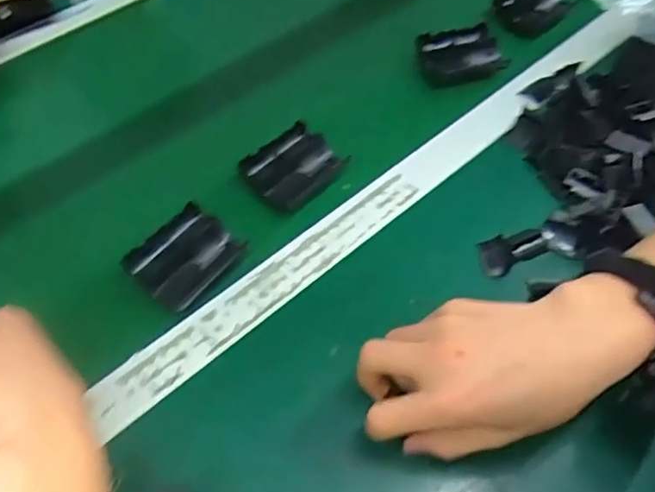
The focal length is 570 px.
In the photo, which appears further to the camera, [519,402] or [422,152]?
[422,152]

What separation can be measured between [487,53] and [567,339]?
0.372 m

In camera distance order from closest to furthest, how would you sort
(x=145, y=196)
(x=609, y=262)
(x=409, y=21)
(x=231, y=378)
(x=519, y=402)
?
(x=519, y=402) → (x=609, y=262) → (x=231, y=378) → (x=145, y=196) → (x=409, y=21)

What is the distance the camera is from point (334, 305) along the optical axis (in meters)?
0.439

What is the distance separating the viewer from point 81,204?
0.557 m

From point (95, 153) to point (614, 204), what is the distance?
476mm

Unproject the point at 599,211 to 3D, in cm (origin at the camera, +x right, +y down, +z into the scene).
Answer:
(21.5, -2.7, 47.2)

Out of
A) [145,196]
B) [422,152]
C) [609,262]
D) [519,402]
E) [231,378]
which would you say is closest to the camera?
[519,402]

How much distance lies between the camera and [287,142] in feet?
1.706

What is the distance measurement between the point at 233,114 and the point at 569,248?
356 mm

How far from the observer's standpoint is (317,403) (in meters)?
0.403

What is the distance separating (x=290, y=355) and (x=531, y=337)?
169mm

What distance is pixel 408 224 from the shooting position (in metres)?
0.488

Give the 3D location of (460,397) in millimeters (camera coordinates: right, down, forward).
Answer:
(72, 83, 320)

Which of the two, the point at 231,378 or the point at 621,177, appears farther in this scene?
the point at 621,177

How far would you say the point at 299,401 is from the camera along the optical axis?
0.402 metres

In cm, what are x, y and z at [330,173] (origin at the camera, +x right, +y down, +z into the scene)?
(0.2, -6.4, 50.8)

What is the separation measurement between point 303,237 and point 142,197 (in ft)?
0.724

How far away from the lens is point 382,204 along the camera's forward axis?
0.500 m

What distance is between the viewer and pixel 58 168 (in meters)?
0.538

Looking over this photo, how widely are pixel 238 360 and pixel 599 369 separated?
230 millimetres

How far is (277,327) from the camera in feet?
1.396

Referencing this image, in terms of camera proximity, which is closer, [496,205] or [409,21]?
[496,205]
